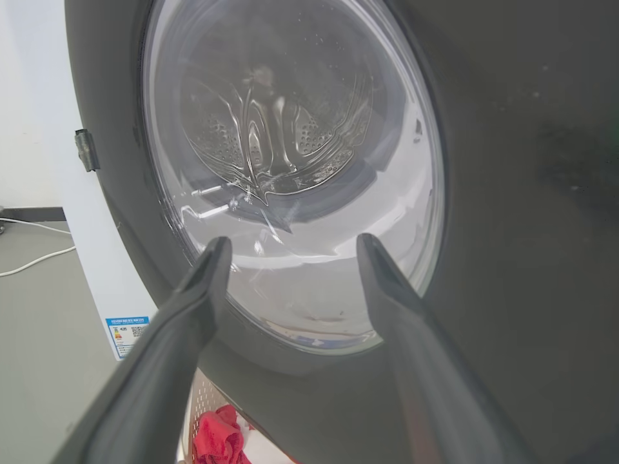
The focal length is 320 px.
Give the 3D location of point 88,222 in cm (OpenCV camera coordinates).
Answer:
(-30.4, -1.3, 42.8)

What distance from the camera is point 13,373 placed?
58.0cm

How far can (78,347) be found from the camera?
2.104ft

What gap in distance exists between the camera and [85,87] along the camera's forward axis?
305 millimetres

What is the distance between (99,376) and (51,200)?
66.7cm

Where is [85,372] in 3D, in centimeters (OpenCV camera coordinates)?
(-42.8, 26.9, 59.6)

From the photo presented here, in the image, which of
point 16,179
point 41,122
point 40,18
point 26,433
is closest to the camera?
point 40,18

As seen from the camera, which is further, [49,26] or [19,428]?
[19,428]

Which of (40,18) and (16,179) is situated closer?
(40,18)

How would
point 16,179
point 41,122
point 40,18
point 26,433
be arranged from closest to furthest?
point 40,18
point 41,122
point 26,433
point 16,179

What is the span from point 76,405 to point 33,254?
54.8 cm

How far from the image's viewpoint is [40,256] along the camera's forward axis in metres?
0.861

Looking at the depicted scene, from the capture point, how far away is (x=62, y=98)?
33.9cm

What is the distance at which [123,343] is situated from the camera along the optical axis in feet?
1.848

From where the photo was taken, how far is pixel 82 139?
0.341 m

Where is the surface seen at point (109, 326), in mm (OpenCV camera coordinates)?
(-342, 162, 538)

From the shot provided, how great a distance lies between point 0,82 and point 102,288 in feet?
2.369

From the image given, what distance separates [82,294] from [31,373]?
0.700ft

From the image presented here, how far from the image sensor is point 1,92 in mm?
775

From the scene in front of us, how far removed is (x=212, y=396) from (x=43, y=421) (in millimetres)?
300

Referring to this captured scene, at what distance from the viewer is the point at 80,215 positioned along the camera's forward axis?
16.58 inches

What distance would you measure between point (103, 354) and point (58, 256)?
0.413 metres

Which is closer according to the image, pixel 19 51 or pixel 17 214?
pixel 19 51
